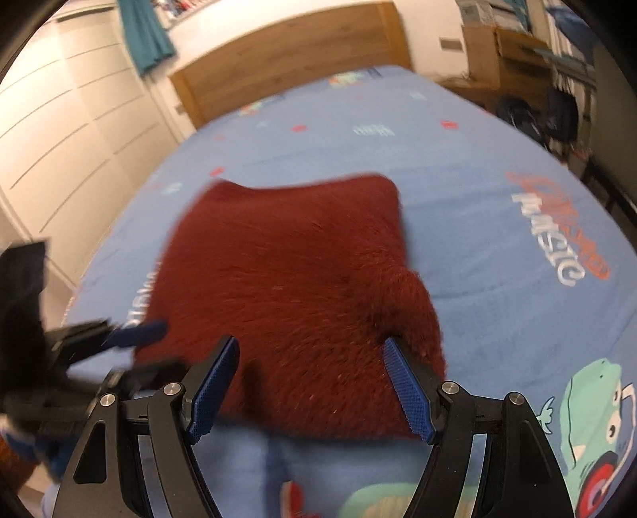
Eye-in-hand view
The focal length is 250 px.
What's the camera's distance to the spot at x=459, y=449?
4.3 centimetres

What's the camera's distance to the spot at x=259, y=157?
52.2 centimetres

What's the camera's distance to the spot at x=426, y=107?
50.1 centimetres

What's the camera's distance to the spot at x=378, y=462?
12.7 centimetres

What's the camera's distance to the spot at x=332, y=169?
38.0 centimetres

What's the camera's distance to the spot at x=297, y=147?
49.3 centimetres

